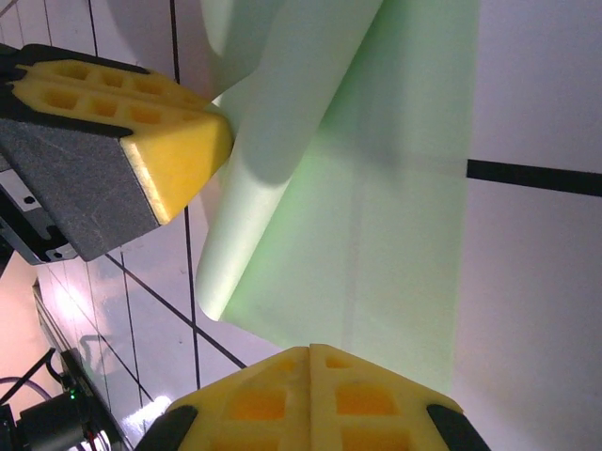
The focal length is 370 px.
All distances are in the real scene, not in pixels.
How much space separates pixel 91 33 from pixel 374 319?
234mm

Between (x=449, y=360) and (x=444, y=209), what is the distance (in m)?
0.038

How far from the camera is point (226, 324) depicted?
17.1 cm

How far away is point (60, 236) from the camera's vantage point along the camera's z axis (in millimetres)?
136

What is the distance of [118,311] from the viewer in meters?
0.297

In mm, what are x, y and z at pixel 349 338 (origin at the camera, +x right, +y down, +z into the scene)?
(15, 34, 116)

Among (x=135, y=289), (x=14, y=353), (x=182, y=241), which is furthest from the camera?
(x=14, y=353)

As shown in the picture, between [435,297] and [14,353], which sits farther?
[14,353]

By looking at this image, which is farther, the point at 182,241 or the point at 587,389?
the point at 182,241

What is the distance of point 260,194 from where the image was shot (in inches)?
4.22

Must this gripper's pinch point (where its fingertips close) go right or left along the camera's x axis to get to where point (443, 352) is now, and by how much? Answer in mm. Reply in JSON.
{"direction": "right", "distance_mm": 34}

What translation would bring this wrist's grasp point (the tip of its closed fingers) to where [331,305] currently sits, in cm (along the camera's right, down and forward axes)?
(0.8, -1.0, 2.6)

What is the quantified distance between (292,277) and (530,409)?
0.250 ft

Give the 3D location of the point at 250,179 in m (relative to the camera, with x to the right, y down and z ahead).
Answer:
(-0.014, -0.014, 0.104)

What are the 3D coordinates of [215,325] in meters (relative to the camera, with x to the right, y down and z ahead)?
(-0.041, 0.046, 0.179)

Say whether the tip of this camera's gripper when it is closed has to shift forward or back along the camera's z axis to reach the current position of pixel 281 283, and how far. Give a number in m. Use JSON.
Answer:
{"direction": "forward", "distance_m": 0.042}

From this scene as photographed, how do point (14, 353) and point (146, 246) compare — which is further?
point (14, 353)

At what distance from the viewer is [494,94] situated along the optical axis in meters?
0.073

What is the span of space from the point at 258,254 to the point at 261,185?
0.143 feet

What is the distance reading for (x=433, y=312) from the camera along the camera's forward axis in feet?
0.305

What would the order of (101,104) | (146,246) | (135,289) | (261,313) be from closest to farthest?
(101,104)
(261,313)
(146,246)
(135,289)

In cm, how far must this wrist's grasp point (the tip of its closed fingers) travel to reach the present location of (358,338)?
2.5

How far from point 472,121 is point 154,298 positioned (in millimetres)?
209

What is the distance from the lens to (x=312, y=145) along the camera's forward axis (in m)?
0.111

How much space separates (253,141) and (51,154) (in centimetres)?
5.7

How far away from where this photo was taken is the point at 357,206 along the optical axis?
10.3cm

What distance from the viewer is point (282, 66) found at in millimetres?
86
